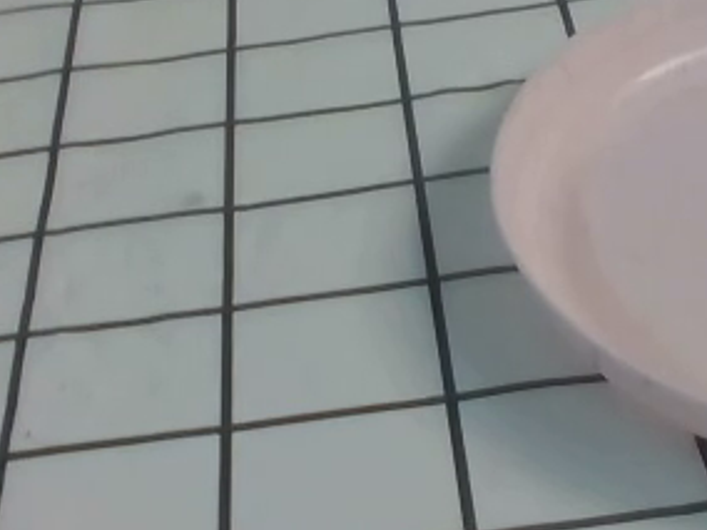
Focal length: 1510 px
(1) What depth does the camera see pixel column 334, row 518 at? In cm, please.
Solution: 30 centimetres.
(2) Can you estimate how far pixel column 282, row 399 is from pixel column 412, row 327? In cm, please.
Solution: 3 centimetres.
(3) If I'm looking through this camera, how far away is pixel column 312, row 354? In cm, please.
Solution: 34 centimetres.
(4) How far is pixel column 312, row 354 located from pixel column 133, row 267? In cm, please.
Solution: 6 centimetres.
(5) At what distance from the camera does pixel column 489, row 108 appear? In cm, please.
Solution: 40 centimetres.
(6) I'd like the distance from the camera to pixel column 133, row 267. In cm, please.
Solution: 37 centimetres.
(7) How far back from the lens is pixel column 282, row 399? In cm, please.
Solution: 33 centimetres.
